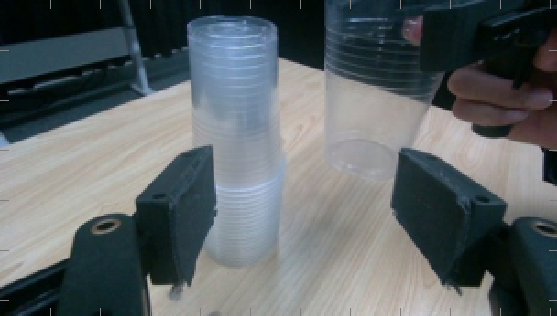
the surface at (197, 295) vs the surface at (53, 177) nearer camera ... the surface at (197, 295)
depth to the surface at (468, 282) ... 2.9 inches
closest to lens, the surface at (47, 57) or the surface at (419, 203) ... the surface at (419, 203)
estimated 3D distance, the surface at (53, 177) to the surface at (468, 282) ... 15.3 inches
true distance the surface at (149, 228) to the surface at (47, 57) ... 68.8 inches
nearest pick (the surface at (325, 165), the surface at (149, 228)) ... the surface at (149, 228)
